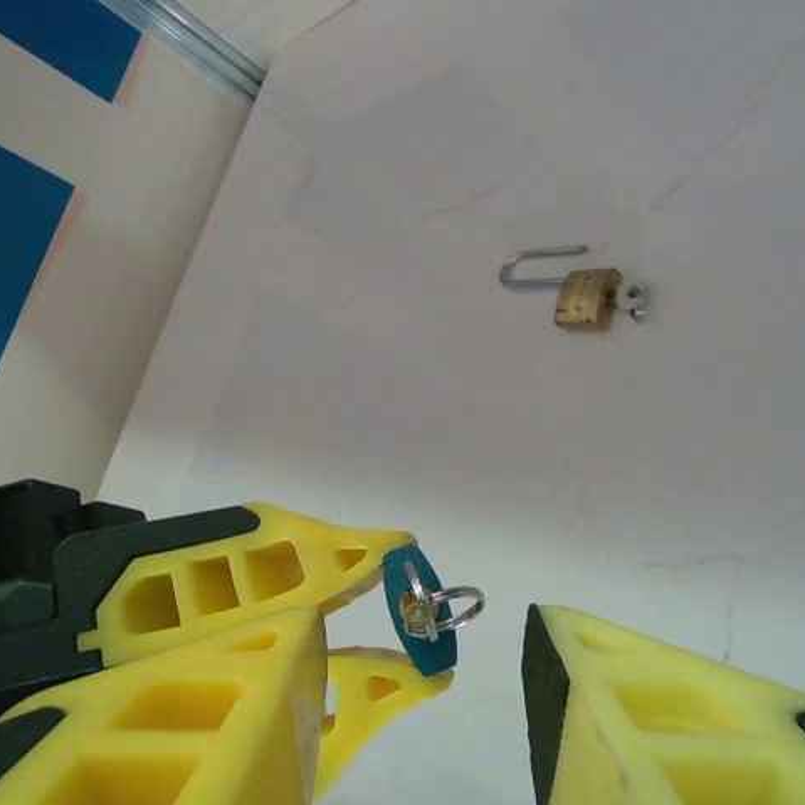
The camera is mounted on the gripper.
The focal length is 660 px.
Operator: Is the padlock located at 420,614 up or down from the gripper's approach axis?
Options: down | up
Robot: down
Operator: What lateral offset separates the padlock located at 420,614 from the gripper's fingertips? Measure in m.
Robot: left by 0.001 metres
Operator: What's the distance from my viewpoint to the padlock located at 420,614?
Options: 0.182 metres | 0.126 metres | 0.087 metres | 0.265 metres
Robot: 0.126 metres
